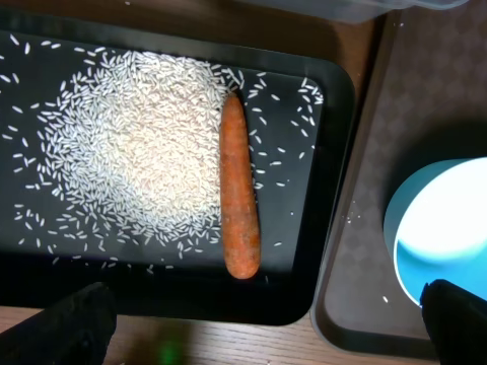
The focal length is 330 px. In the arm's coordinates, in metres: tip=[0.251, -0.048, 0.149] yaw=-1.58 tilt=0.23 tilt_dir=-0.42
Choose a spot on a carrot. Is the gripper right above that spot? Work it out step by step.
Carrot: pixel (239, 224)
Going straight down, the gripper lands at: (246, 183)
Offset right in the picture ≈ -0.005 m
Offset up in the picture ≈ -0.029 m
Picture right, in the arm's axes = (cos(yaw), sin(yaw)) = (cos(-1.58), sin(-1.58)) = (-0.009, -1.000)
Picture up, in the arm's axes = (-sin(yaw), cos(yaw)) = (1.000, -0.009)
Move = offset right × picture right + offset up × picture up = -0.005 × (-0.009, -1.000) + (-0.029) × (1.000, -0.009) = (-0.029, 0.005) m
Target = tip + move = (0.251, -0.048) + (-0.029, 0.005) = (0.222, -0.043) m
Distance to move = √((-0.029)² + 0.005²) = 0.029 m
Lined up (within 0.02 m)? 0.029 ≥ 0.02, so no
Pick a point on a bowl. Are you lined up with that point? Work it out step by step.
Bowl: pixel (472, 223)
Going straight down, the gripper lands at: (246, 183)
Offset right in the picture ≈ 0.185 m
Offset up in the picture ≈ -0.039 m
Picture right, in the arm's axes = (cos(yaw), sin(yaw)) = (cos(-1.58), sin(-1.58)) = (-0.009, -1.000)
Picture up, in the arm's axes = (-sin(yaw), cos(yaw)) = (1.000, -0.009)
Move = offset right × picture right + offset up × picture up = 0.185 × (-0.009, -1.000) + (-0.039) × (1.000, -0.009) = (-0.041, -0.185) m
Target = tip + move = (0.251, -0.048) + (-0.041, -0.185) = (0.210, -0.233) m
Distance to move = √((-0.041)² + (-0.185)²) = 0.189 m
Lined up (within 0.02 m)? 0.189 ≥ 0.02, so no
